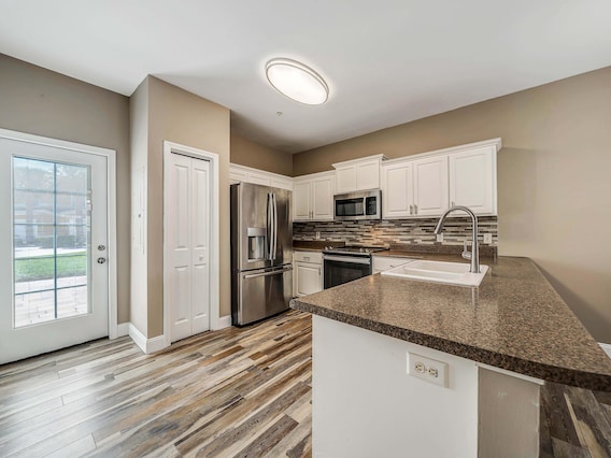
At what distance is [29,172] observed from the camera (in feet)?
8.24

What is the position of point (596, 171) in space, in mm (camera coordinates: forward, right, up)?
(2266, 2827, 557)

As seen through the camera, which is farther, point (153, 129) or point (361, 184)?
point (361, 184)

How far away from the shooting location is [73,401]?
1.88 m

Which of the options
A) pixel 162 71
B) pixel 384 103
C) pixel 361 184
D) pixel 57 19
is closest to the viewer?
pixel 57 19

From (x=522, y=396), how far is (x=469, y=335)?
8.3 inches

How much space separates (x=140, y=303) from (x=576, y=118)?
485cm

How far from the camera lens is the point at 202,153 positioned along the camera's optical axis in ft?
9.66

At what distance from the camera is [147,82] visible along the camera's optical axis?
2.58 m

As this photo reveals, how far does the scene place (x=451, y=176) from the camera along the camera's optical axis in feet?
9.38

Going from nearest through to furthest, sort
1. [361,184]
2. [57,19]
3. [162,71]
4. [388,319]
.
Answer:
[388,319] < [57,19] < [162,71] < [361,184]

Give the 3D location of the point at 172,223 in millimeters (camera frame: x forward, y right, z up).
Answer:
(2762, -1408, 62)

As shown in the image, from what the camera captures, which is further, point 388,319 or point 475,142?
point 475,142

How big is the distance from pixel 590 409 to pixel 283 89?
135 inches

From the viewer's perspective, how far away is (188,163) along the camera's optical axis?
2903 mm

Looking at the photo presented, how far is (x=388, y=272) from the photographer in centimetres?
169

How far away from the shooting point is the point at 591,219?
2282 mm

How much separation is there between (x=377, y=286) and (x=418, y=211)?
2134mm

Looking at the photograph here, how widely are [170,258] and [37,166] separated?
148 centimetres

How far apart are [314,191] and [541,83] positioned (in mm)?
3056

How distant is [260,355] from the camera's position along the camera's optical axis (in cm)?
244

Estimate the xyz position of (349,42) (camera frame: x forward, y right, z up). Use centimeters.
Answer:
(202, 36, 152)
